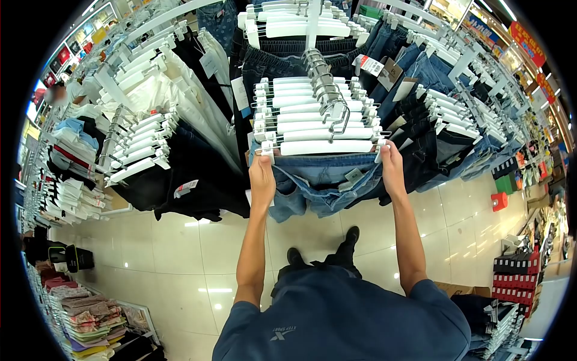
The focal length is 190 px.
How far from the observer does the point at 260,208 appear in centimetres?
38.1

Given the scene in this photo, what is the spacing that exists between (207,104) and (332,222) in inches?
49.62

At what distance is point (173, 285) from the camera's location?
1.275 metres

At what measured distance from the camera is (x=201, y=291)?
50.44 inches

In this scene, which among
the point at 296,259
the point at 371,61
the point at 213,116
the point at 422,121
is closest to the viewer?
the point at 371,61

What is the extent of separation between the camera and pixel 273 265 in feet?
4.600

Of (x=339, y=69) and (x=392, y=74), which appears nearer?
(x=339, y=69)

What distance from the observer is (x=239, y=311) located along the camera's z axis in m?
0.304

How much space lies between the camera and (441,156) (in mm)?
572

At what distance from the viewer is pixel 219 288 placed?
1321 millimetres

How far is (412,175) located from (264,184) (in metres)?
0.737

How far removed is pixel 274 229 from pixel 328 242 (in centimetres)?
46.7

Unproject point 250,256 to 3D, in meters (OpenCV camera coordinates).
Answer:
(-0.109, 0.142, 0.395)

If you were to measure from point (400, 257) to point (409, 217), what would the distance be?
111 millimetres

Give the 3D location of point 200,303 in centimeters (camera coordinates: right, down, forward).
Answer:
(-87.9, 98.7, 127.1)

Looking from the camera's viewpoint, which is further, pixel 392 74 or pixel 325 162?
pixel 392 74

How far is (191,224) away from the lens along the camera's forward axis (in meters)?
1.509

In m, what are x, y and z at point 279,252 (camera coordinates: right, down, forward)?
(-0.149, 0.472, 1.438)

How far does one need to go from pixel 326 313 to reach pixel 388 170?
1.033 feet

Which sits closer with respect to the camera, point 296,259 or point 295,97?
point 295,97

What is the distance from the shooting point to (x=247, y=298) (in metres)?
0.345

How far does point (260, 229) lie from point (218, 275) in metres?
1.280

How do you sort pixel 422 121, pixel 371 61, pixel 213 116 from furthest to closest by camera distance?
pixel 213 116, pixel 422 121, pixel 371 61
